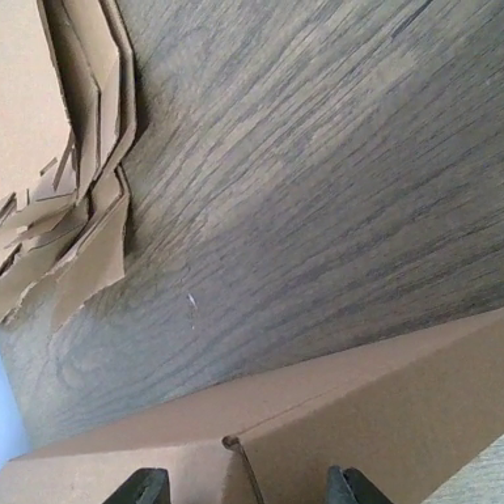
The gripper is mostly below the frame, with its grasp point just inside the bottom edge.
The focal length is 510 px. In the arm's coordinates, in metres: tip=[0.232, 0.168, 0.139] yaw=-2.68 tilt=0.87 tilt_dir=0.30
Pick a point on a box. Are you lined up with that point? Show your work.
Box: at (403, 409)
Spot straight below the gripper: (248, 498)
Gap right in the picture ≈ 0.003 m
Gap up in the picture ≈ 0.003 m
Picture right, in the arm's axes = (cos(yaw), sin(yaw)) = (cos(-2.68), sin(-2.68)) = (-0.895, -0.445)
Picture up, in the arm's axes = (-sin(yaw), cos(yaw)) = (0.445, -0.895)
Move = gap right × picture right + gap up × picture up = 0.003 × (-0.895, -0.445) + 0.003 × (0.445, -0.895) = (-0.001, -0.004) m
Target = tip + move = (0.232, 0.168) + (-0.001, -0.004) = (0.231, 0.164) m
Length of the move = √((-0.001)² + (-0.004)²) = 0.004 m
Lined up (within 0.02 m)? 0.004 < 0.02, so yes
